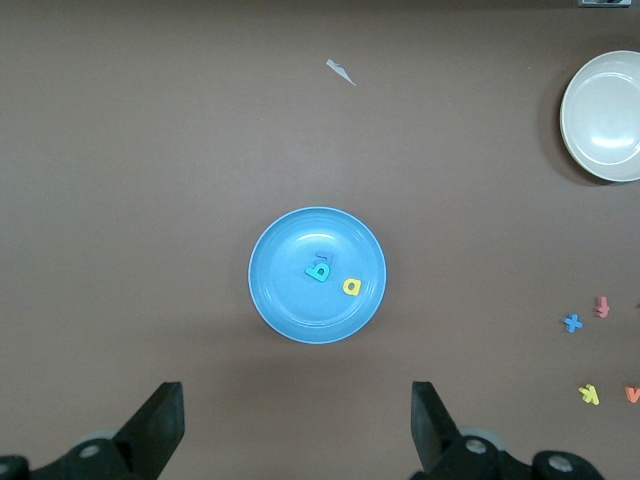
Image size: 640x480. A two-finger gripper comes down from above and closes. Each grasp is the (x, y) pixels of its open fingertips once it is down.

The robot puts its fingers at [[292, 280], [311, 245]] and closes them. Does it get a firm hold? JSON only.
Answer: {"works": false, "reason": "misses"}

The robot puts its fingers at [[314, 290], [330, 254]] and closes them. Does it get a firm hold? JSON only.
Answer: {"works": true}

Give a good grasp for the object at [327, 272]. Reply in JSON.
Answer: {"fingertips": [[310, 284], [326, 255]]}

